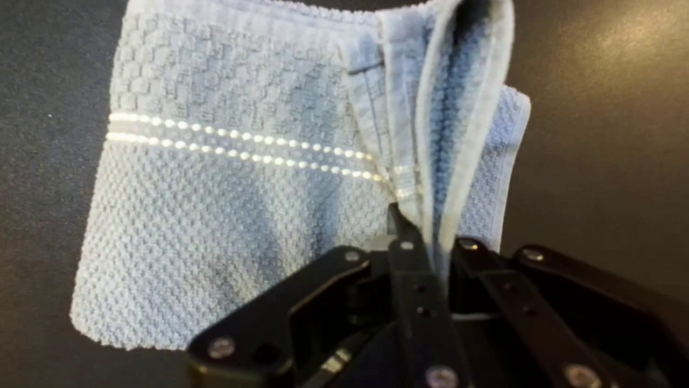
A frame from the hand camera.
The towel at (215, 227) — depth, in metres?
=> 0.166
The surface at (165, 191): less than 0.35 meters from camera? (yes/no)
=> Yes.
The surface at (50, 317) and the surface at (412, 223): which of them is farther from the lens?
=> surface at (50, 317)
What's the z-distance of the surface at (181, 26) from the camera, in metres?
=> 0.155
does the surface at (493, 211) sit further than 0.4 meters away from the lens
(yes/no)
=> No.
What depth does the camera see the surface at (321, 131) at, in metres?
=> 0.170
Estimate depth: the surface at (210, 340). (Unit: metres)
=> 0.087
